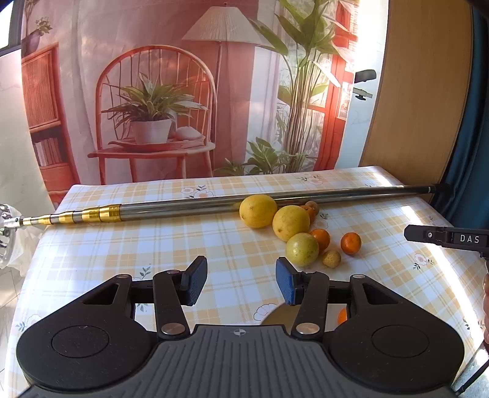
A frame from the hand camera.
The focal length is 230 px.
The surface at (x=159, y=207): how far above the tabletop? 22 millimeters
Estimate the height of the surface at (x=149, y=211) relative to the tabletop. 18 millimeters
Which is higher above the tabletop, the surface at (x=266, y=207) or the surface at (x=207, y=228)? the surface at (x=266, y=207)
